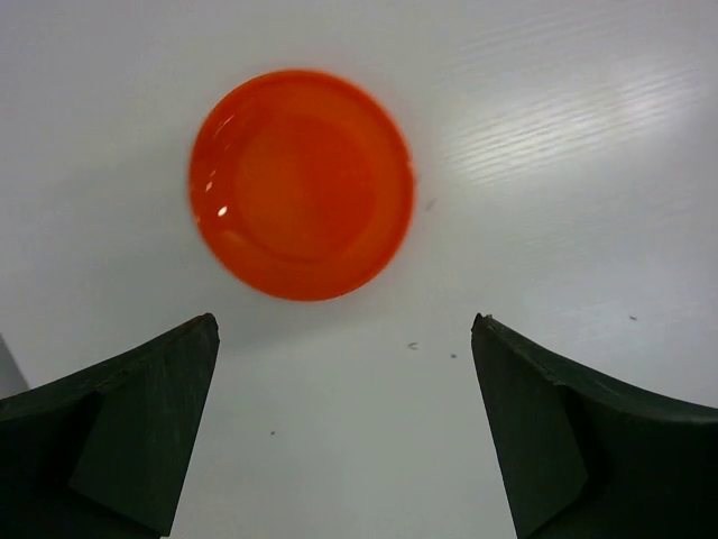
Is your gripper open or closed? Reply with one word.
Open
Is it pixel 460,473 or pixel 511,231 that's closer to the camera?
pixel 511,231
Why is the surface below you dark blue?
It isn't blue; it's white.
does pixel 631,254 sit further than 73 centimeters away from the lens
no
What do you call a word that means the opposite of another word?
A word with the opposite meaning is called an antonym.
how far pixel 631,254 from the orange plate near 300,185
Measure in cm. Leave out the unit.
23.2
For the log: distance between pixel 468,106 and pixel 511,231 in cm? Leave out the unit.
8.8
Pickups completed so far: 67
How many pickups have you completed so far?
67 pickups.
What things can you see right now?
Orange plate, white surface, two dark gripper fingers.
